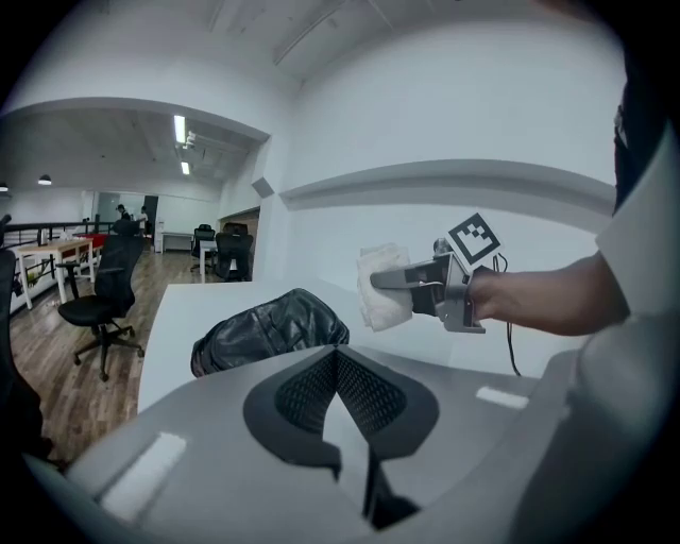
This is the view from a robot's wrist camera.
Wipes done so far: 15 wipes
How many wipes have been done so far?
15 wipes have been done so far.
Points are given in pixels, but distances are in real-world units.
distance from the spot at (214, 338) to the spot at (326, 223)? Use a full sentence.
The spot at (326, 223) lies at a distance from the spot at (214, 338) of about 1110 mm.
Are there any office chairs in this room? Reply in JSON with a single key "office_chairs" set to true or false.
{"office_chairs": true}
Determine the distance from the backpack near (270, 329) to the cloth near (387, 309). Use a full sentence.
The segment joining the backpack near (270, 329) and the cloth near (387, 309) has a length of 290 mm.
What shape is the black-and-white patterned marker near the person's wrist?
A square
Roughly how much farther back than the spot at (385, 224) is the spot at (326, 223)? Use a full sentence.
Measured from the camera, the spot at (326, 223) sits behind the spot at (385, 224) by 339 mm.
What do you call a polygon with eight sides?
A polygon with eight sides is called an octagon.
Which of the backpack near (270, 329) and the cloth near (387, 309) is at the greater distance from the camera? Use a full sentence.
Between the backpack near (270, 329) and the cloth near (387, 309), the one lying at greater depth is the backpack.
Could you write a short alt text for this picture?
A person uses a hand-held gripper to hold a white cloth above a table with a black bag on it, in an open office.
